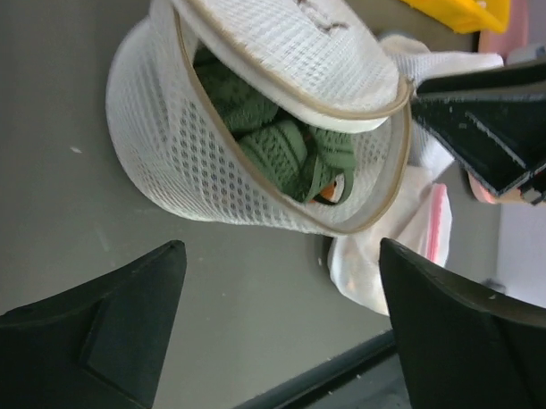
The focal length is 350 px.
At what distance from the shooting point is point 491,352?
6.8cm

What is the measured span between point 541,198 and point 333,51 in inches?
5.85

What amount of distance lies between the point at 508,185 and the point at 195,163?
0.601 ft

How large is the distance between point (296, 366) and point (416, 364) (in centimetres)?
28.5

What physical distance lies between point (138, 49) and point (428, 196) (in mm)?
304

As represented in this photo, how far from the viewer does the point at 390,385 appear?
0.485 m

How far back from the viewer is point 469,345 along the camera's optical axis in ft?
0.248

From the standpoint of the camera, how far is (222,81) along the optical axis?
0.580 feet

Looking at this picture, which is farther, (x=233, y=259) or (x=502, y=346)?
(x=233, y=259)

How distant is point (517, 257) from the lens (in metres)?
0.760

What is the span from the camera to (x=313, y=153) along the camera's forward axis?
18.0cm

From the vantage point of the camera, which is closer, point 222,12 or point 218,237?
point 222,12

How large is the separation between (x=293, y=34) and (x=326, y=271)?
274mm

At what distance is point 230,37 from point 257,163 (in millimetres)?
59

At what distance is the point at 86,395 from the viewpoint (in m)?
0.077

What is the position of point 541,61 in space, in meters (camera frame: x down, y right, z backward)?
(-0.089, 0.166, -0.211)

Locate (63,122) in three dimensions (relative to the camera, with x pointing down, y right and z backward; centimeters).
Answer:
(-5.0, -12.7, -21.1)

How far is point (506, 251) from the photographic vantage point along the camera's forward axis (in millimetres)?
775

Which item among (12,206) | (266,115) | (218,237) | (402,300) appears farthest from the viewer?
(218,237)

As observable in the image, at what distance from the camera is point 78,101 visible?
0.707ft

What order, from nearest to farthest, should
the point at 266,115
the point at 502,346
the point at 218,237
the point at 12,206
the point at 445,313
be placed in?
the point at 502,346
the point at 445,313
the point at 266,115
the point at 12,206
the point at 218,237

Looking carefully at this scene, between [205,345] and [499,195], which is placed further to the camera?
[205,345]

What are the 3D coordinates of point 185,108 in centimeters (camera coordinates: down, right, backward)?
(-3.9, -3.6, -14.3)
